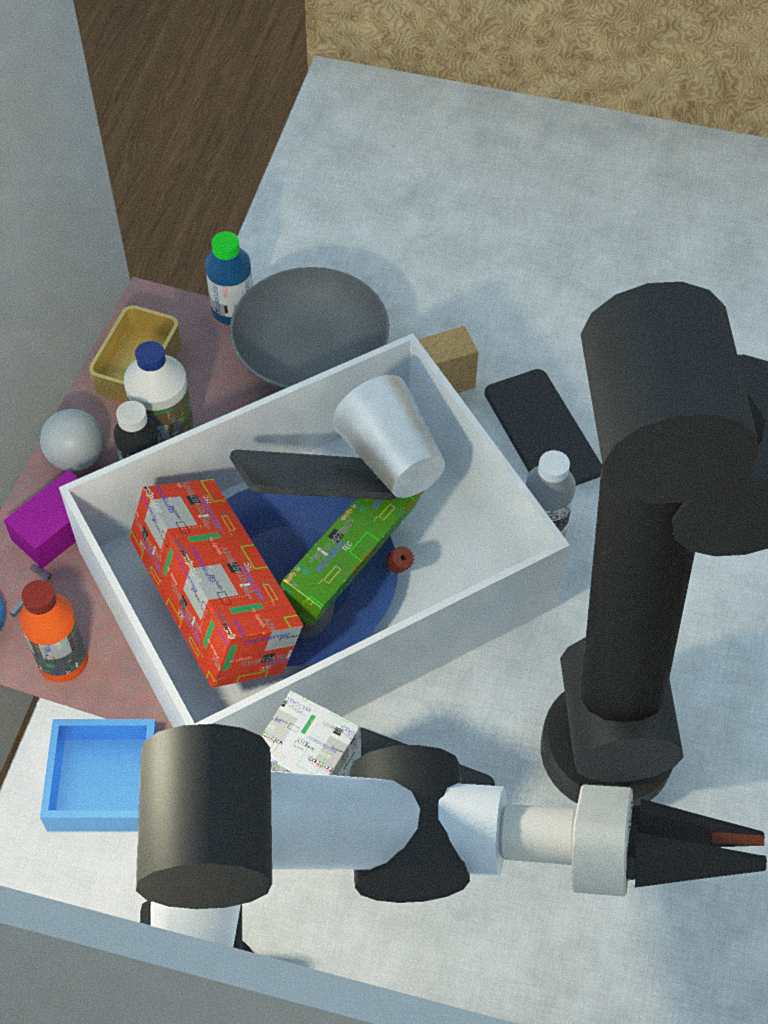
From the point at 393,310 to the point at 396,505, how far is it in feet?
1.08

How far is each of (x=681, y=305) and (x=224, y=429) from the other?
0.67 metres

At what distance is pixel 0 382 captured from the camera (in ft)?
6.79

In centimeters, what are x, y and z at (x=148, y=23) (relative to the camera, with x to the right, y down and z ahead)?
(-54.5, -113.0, 342.0)

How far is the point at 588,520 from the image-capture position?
5.165ft

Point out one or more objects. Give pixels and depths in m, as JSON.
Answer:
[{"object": "bowl", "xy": [306, 324], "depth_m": 1.711}, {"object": "bottle", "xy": [52, 632], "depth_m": 1.386}]

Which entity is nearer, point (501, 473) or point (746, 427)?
point (746, 427)

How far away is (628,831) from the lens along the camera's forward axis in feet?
3.44

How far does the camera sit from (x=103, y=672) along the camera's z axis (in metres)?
1.47

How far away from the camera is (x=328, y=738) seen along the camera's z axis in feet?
4.01

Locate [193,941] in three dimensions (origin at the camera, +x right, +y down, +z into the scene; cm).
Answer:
(-10.7, 24.0, 82.8)

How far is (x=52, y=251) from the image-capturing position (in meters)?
2.15

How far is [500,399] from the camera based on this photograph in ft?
5.42

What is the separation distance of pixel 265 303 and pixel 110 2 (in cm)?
206.4

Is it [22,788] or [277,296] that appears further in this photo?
[277,296]

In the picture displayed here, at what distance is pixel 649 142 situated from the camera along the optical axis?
6.189ft

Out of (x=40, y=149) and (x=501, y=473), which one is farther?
(x=40, y=149)

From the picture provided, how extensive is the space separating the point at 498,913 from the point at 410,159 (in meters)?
0.97
